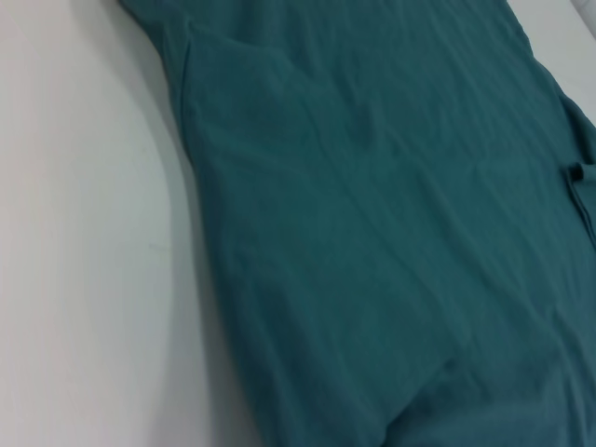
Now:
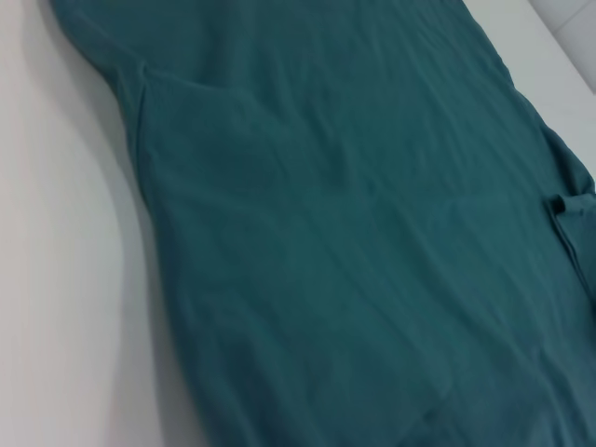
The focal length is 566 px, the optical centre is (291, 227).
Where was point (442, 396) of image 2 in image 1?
[462, 346]
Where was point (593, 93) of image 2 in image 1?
out of view
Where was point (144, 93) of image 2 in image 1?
[186, 49]
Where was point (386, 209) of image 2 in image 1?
[411, 170]
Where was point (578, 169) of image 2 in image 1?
[594, 138]
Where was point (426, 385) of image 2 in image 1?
[447, 335]
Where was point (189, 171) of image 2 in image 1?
[229, 127]
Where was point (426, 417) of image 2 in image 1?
[447, 365]
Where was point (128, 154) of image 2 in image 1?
[172, 108]
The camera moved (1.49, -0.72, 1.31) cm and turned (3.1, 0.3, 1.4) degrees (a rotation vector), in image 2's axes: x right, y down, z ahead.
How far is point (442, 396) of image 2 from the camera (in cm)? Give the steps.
Same point in image 1: (462, 346)
Lens distortion: small
Corrected for the turn = (462, 346) rotated by (-3.1, -0.3, -1.4) degrees = (464, 374)
Parallax in x = 464 - 442 = 22 px
Pixels from centre = 464 - 291 = 173 px
Depth = (focal length * move right - pixels from centre * move ahead) / parallax = (566 * 1.49 - 173 * 1.31) / 22 = (843.34 - 226.63) / 22 = 616.71 / 22 = 28.0 cm
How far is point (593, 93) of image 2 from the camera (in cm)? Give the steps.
Same point in image 1: out of view, so can't triangulate
Depth by eye: about 83.6 cm
